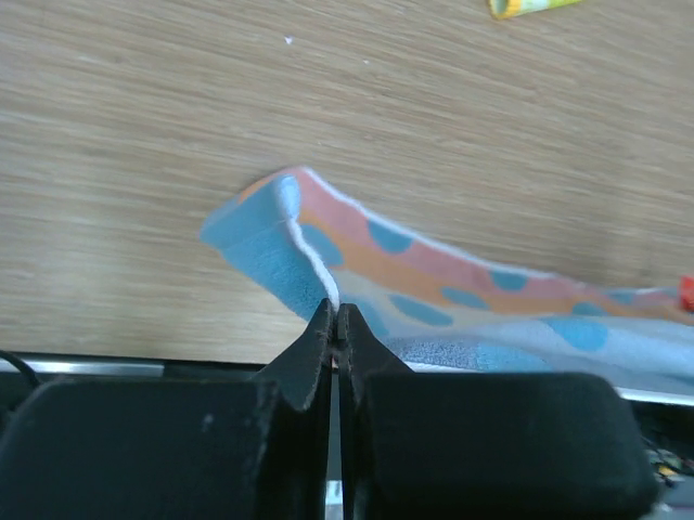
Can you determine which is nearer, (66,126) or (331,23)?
(66,126)

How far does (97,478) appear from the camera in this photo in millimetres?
29

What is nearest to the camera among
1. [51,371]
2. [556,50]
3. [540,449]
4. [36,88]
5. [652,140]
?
[540,449]

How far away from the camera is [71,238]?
310 millimetres

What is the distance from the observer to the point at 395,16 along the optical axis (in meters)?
0.357

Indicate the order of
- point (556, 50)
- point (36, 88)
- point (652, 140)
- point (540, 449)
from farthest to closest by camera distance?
point (652, 140)
point (556, 50)
point (36, 88)
point (540, 449)

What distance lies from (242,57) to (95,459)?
350 mm

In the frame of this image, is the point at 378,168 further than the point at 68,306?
Yes

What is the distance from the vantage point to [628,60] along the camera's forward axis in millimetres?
430

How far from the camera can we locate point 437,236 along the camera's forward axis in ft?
1.297

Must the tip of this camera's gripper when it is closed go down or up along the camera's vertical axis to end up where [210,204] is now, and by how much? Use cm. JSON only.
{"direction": "up", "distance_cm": 6.4}

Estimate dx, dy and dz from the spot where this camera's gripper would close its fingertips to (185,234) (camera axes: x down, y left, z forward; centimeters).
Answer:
(-4.0, 12.4, 18.4)

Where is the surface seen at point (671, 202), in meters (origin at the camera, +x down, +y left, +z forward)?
(-0.068, -0.363, 0.472)

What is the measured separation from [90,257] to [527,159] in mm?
391

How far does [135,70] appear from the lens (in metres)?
0.308

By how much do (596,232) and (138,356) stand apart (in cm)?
45.7

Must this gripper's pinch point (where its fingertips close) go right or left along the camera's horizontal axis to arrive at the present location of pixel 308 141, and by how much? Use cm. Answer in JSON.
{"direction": "left", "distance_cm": 2.9}

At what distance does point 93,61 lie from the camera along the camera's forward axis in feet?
0.983

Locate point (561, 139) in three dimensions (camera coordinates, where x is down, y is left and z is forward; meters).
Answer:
(-0.123, -0.212, 0.420)

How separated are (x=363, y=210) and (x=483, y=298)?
0.145m

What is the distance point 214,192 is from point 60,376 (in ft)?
0.595

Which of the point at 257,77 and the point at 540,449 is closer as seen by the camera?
the point at 540,449

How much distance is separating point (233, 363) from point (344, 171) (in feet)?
0.613

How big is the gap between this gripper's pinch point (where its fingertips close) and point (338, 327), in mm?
15

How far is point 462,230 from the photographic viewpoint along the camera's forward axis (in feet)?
1.319

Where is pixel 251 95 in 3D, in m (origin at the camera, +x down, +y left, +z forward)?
(-0.131, 0.076, 0.333)

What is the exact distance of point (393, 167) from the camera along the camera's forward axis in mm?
374
